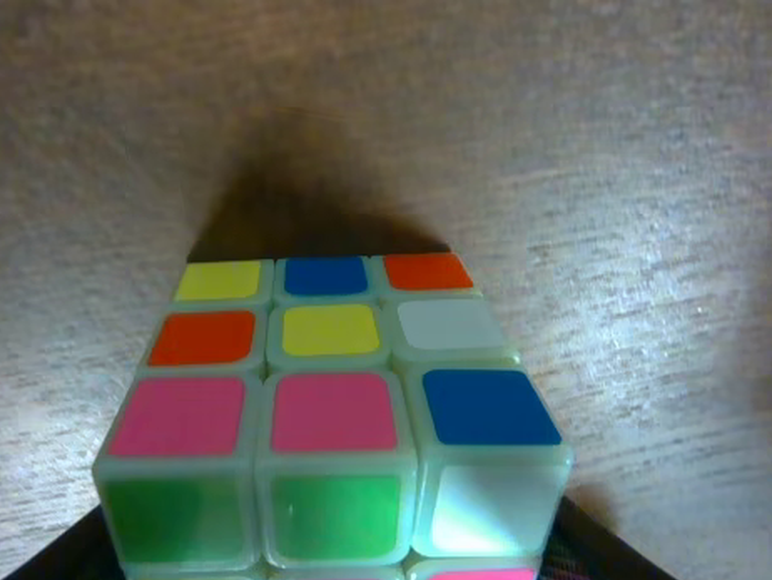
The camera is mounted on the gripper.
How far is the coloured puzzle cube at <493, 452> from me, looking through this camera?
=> about 0.062 meters
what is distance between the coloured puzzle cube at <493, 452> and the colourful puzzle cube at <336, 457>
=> about 0.018 meters
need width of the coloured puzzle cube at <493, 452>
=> about 0.018 meters
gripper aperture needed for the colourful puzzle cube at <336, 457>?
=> about 0.018 meters
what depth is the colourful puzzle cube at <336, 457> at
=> about 0.062 meters
